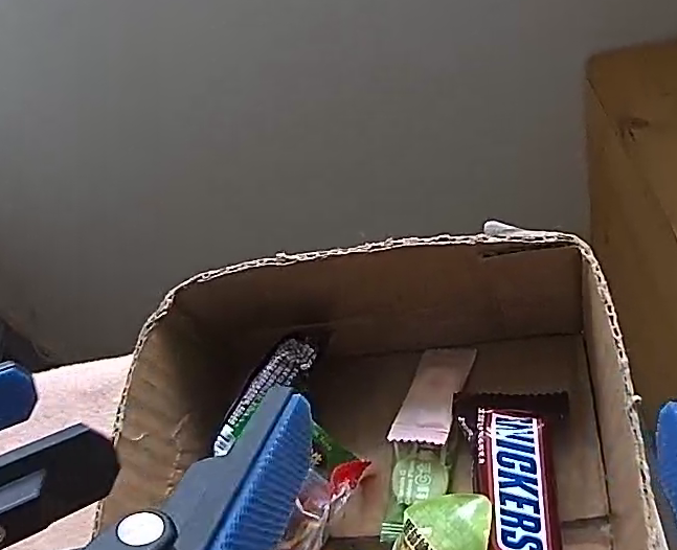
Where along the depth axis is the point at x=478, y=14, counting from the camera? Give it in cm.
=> 63.3 cm.
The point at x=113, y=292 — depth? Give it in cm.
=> 98.7 cm.
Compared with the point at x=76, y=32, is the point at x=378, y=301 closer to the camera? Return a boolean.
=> True
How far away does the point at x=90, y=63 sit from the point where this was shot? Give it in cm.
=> 65.3 cm.
